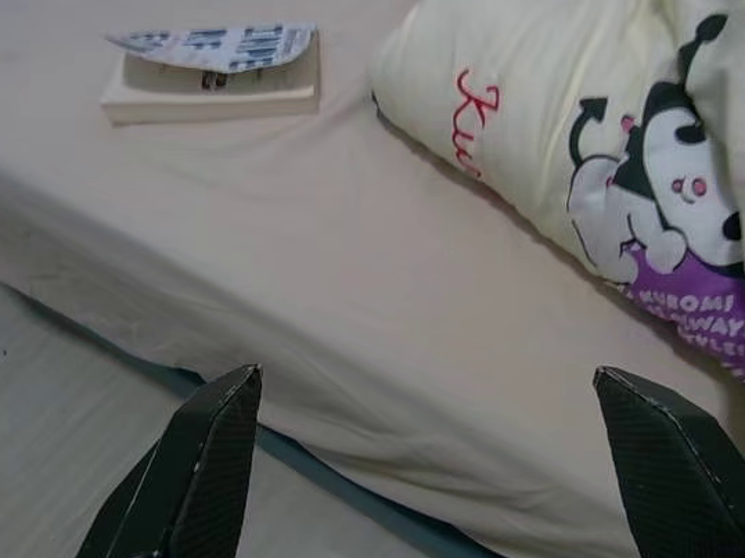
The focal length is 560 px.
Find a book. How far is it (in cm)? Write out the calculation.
Location: (244, 71)
Edges: (111, 79), (318, 68)
Size in pixels = sqrt((318 - 111)^2 + (79 - 68)^2) = 207 px
Actual size ≈ 20.4 cm
Distance from the camera = focal length * actual size / size in pixels = 560 * 20.4 / 207 = 55.2 cm
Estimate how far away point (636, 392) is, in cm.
9.7
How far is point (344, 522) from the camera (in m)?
0.784
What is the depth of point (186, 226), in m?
0.464
